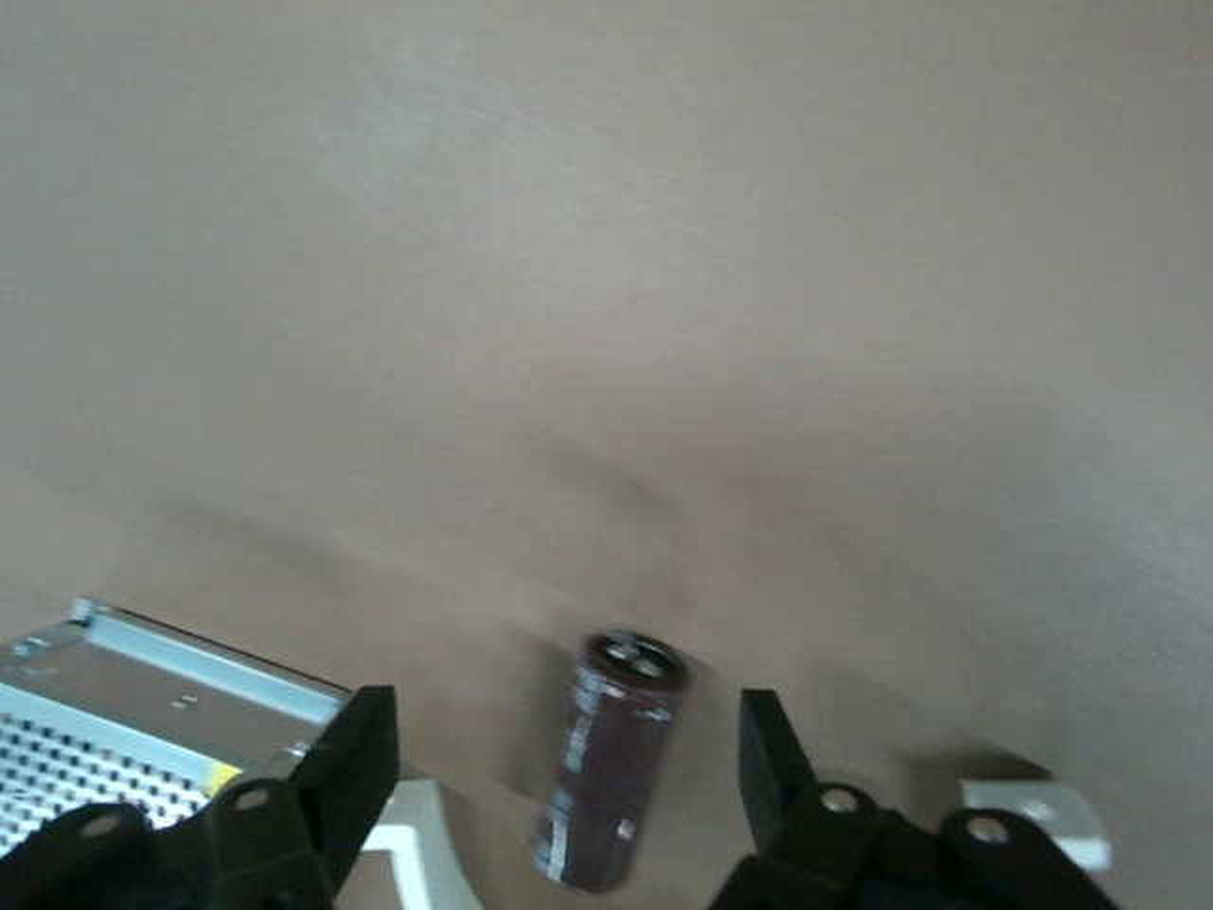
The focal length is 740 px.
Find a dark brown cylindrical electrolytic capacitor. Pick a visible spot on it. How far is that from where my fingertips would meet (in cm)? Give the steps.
Where the fingertips would meet: at (566, 741), depth ≈ 16.4 cm
Dark brown cylindrical electrolytic capacitor: at (630, 681), depth ≈ 18.6 cm
Ahead = object depth - fingertip depth = 18.6 - 16.4 = 2.2 cm
Right of the fingertips ≈ 1.5 cm
Down from the fingertips ≈ -0.7 cm
Distance = √(ahead² + right² + down²) = √(2.2² + 1.5² + (-0.7)²) = 2.8 cm
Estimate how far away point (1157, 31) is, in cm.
16.3
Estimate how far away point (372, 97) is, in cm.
19.3
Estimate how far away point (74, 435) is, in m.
0.224
